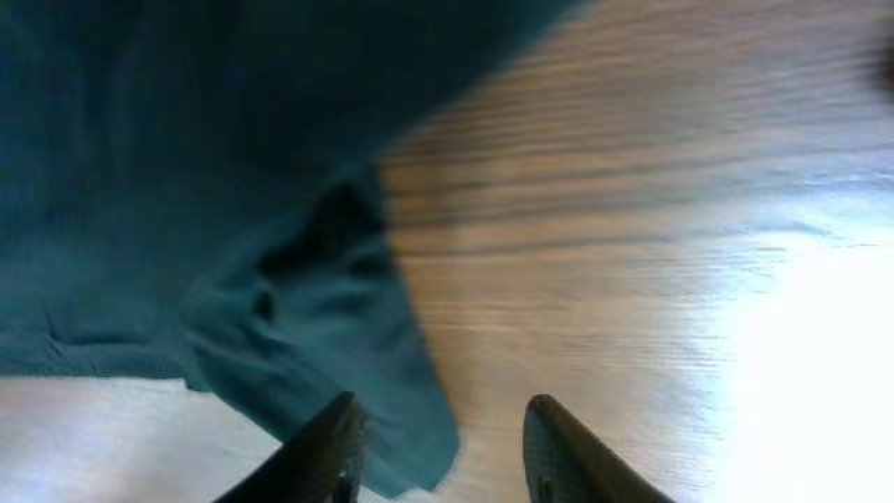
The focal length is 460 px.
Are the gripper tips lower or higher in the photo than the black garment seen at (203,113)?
lower

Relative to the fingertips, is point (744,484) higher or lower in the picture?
lower

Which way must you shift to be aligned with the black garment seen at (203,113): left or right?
left

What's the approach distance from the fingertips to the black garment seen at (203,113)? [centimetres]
7.4cm

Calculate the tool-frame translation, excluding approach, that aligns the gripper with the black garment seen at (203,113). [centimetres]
left by 7.6cm, up by 5.1cm

